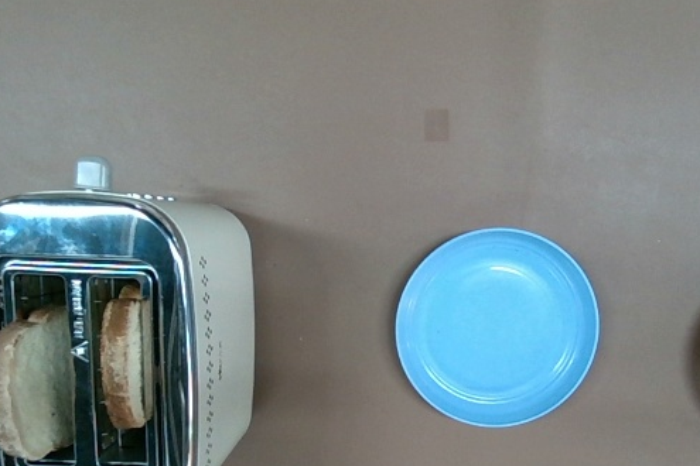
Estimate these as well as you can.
- Determine whether the blue plate is narrower than 9 cm.
A: Yes B: No
- B
- Camera distance of the blue plate?
A: 54.8 cm B: 28.4 cm
- A
- What's the z-distance of the toasted slice seen at x=27, y=374 from the camera?
A: 70.5 cm B: 36.1 cm
- B
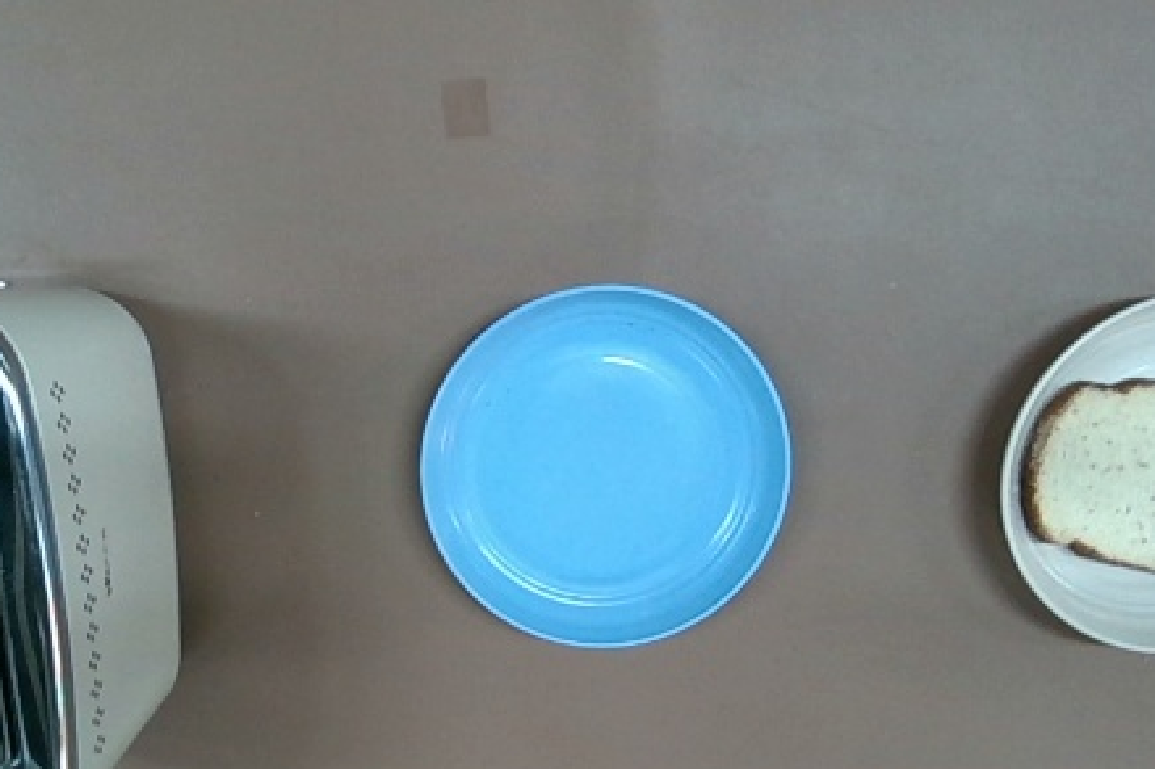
- Camera distance of the blue plate?
A: 55.9 cm B: 82.4 cm
- A
